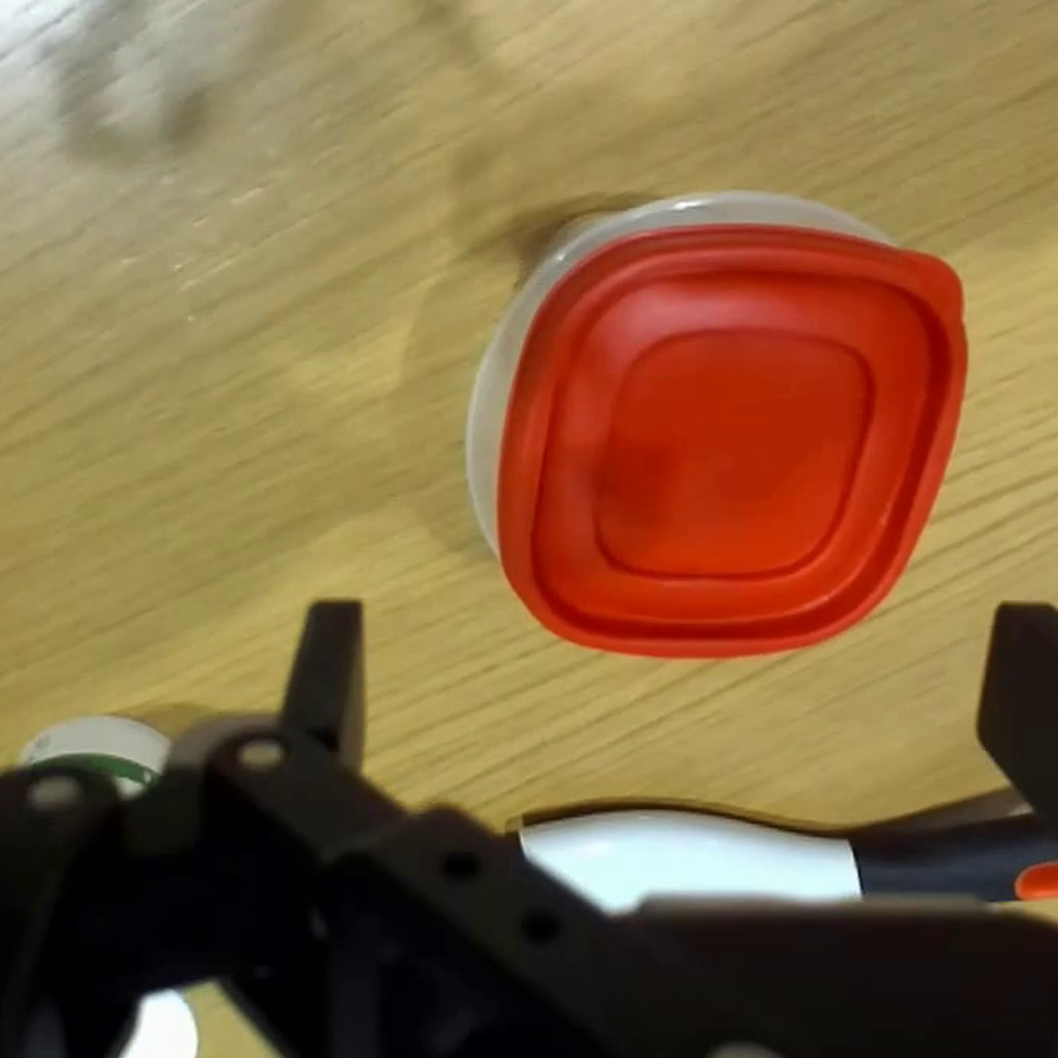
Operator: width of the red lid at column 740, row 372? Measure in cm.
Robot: 11.5 cm.
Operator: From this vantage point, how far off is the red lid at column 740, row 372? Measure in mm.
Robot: 293 mm.
